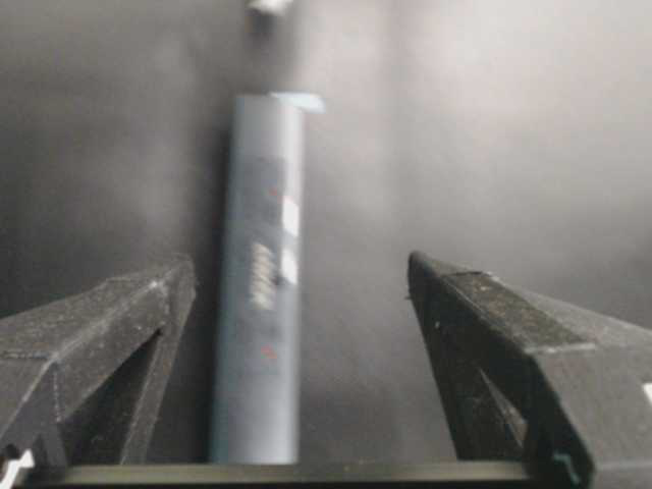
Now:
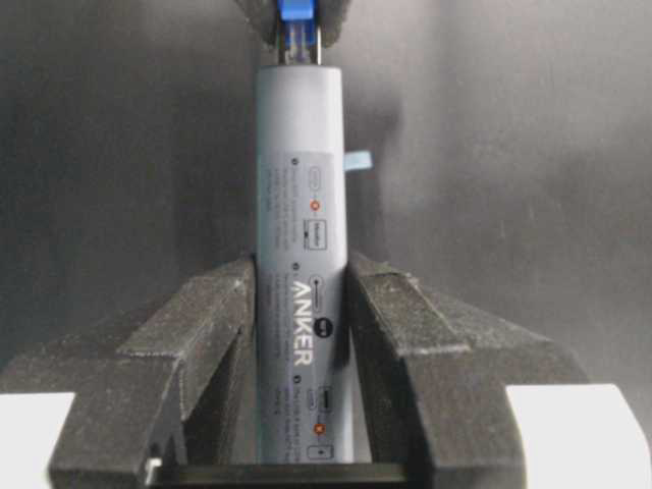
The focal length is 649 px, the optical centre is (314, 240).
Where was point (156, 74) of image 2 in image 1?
out of view
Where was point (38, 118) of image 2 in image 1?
out of view
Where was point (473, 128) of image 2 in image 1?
[419, 77]
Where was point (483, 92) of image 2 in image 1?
[429, 53]
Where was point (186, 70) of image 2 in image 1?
out of view
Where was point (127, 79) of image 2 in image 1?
out of view
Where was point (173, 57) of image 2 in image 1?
out of view
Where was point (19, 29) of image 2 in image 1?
out of view
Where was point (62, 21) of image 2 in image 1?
out of view
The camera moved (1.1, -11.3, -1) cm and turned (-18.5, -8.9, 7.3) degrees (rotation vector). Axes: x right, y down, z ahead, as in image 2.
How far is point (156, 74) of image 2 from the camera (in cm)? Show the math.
Same point in image 1: out of view, so can't triangulate
Depth by eye ~ 22.4 cm
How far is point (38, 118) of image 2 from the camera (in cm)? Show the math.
Same point in image 1: out of view, so can't triangulate
Depth by eye ~ 22.0 cm
